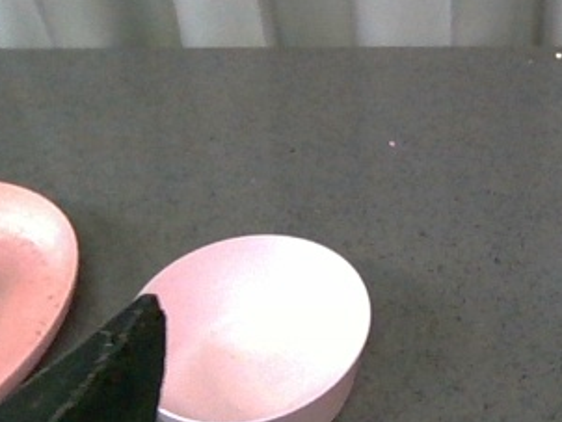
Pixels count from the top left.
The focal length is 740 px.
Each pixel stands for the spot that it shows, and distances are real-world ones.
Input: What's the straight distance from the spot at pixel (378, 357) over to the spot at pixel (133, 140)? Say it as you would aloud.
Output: Thirty centimetres
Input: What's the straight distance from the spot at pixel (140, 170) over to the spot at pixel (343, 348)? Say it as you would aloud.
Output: Twenty-five centimetres
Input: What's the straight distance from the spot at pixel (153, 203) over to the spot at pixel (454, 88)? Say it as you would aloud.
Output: Twenty-eight centimetres
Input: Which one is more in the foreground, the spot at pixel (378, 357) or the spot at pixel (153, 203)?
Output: The spot at pixel (378, 357)
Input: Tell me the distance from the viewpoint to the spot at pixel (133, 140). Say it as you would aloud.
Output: Sixty-one centimetres
